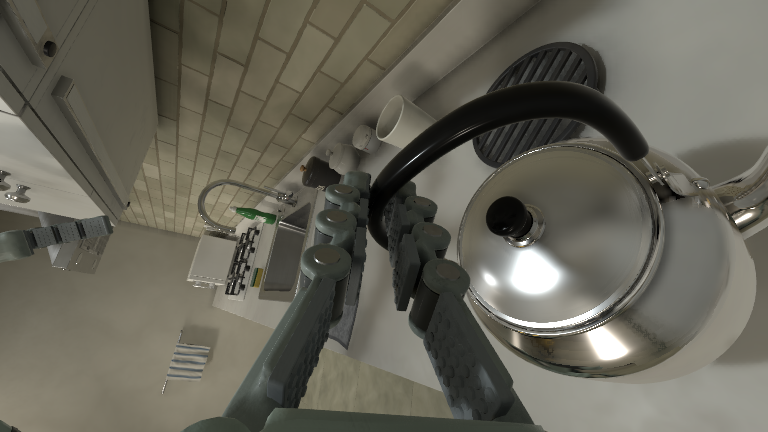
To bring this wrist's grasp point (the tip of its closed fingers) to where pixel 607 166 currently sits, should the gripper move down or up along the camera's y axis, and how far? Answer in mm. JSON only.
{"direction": "up", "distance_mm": 22}

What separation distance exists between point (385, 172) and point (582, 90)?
77 mm

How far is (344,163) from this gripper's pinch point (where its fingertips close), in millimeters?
738

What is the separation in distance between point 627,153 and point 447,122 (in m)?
0.071

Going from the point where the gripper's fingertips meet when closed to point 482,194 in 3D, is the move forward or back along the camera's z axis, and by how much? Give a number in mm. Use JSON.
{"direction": "forward", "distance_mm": 61}

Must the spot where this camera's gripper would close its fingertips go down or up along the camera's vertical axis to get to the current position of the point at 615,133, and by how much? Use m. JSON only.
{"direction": "up", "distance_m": 0.026}

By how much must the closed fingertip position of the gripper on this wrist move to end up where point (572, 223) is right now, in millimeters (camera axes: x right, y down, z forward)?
(95, 6, 2)

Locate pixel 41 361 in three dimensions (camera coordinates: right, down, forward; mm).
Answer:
(-2506, 1064, 2265)

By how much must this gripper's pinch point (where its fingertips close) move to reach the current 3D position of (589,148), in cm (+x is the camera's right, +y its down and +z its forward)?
(11.4, -3.4, 1.8)

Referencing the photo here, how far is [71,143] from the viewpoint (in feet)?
1.556

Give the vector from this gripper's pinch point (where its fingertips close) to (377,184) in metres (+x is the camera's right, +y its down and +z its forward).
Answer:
(0.000, -0.011, -0.009)

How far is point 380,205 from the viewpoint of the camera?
0.144 meters

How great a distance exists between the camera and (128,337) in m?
2.552

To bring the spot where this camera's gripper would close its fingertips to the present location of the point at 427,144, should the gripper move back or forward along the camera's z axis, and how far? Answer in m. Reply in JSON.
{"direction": "back", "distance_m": 0.032}

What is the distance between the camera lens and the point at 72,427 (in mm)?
2285

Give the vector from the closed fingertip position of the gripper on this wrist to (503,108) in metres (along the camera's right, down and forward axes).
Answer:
(0.043, -0.033, -0.046)

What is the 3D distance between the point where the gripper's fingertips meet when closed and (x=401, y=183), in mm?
24

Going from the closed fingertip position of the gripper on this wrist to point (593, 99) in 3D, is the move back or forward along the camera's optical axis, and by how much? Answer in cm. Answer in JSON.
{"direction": "back", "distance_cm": 4.7}

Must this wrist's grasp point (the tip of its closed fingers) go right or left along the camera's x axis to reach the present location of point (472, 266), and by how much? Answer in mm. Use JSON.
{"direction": "right", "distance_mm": 59}
